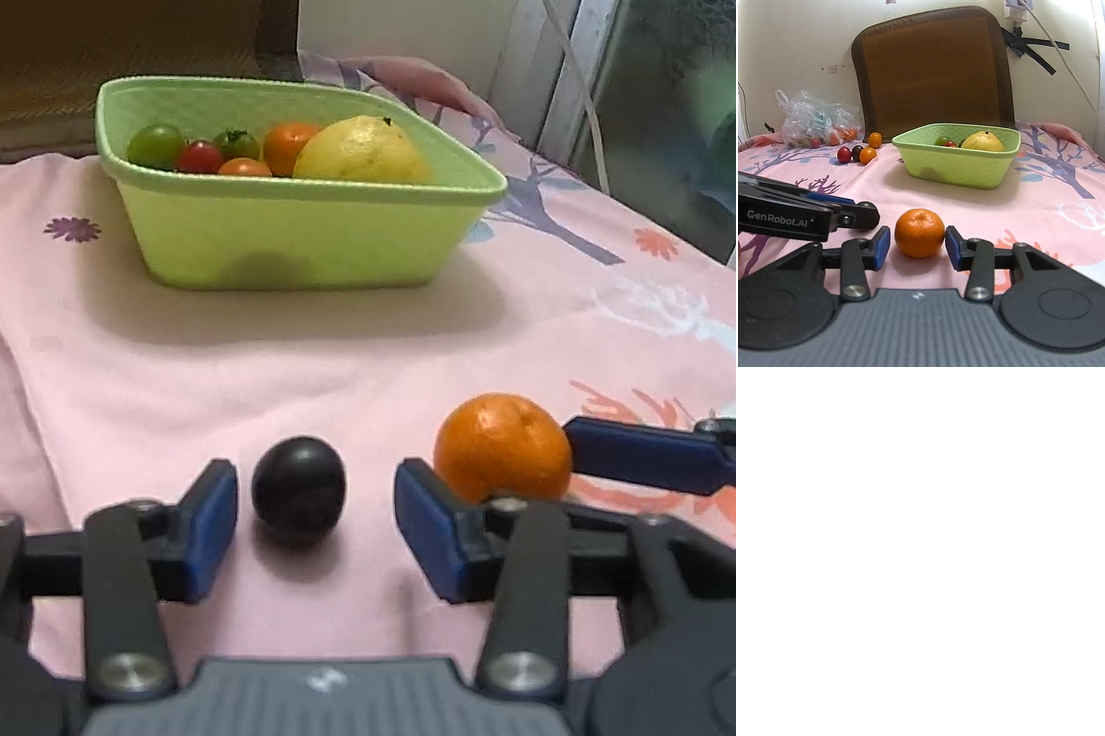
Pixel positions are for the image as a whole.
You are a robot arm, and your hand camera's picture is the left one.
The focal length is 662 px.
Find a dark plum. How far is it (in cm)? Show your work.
Location: (299, 490)
Edges: (252, 494), (346, 494)
Size in the image = 346 - 252 = 94 px
Actual size ≈ 2.2 cm
Depth = focal length * actual size / size in the image = 662 * 2.2 / 94 = 15.5 cm
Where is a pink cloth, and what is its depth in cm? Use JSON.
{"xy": [220, 350], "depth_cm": 22.4}
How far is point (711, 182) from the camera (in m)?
0.527
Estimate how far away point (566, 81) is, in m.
0.617
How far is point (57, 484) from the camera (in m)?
0.156
